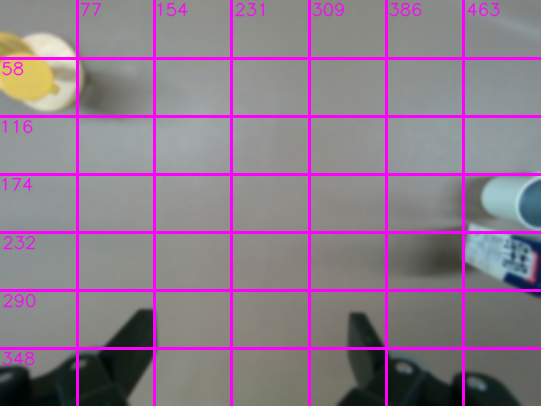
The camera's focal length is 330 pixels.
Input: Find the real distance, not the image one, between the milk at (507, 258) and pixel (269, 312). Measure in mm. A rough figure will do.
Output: 402
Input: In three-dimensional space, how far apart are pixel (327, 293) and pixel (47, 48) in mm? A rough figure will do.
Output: 653
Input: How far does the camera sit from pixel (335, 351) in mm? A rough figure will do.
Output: 625
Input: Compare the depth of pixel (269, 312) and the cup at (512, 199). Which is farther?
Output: pixel (269, 312)
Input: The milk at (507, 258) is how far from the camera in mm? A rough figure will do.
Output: 484
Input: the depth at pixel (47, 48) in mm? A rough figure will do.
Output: 555
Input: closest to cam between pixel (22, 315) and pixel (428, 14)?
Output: pixel (428, 14)
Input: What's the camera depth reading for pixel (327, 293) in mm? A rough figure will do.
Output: 611
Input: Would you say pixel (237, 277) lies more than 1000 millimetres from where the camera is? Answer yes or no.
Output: no
